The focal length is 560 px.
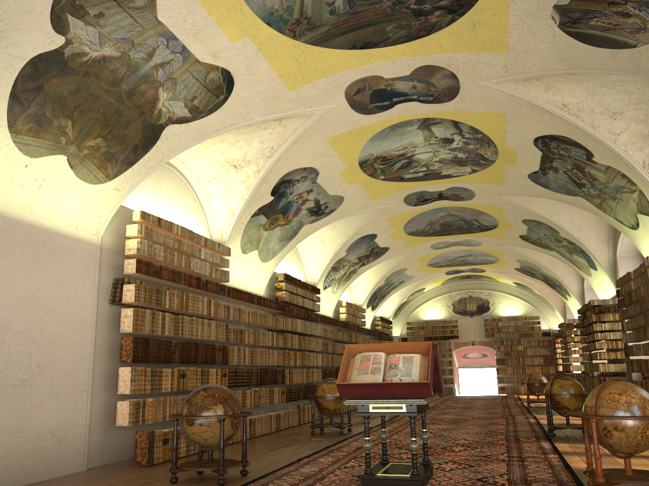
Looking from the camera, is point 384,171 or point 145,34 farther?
point 384,171

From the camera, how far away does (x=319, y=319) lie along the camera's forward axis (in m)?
21.5

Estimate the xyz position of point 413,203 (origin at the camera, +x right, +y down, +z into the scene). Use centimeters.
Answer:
(317, -181, 2003)

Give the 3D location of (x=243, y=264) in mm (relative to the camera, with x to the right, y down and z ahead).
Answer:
(-2337, 307, 16252)

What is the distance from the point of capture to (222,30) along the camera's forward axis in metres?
9.21

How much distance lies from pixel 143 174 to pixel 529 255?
2039 cm

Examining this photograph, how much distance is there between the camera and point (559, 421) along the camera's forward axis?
1685 centimetres

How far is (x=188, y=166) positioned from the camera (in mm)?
13709

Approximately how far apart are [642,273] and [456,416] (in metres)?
8.82

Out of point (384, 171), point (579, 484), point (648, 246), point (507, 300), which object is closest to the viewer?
point (579, 484)

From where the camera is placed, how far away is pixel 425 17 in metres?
9.55

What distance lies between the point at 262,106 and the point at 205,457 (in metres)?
7.12

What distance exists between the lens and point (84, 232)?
33.6ft

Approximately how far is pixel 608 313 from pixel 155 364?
16676mm

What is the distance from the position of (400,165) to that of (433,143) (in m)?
1.65

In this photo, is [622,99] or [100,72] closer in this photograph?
[100,72]

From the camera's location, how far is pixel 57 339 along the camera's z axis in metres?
9.39

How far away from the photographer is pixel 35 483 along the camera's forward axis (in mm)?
8616

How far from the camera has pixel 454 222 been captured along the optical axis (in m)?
22.9

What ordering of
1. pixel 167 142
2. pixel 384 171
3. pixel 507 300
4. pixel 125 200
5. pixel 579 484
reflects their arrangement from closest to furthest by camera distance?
pixel 579 484 → pixel 167 142 → pixel 125 200 → pixel 384 171 → pixel 507 300

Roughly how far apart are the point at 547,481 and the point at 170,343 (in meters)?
7.47

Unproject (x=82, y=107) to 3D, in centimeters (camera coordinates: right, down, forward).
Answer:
(-387, -235, 897)

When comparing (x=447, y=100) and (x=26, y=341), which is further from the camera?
(x=447, y=100)
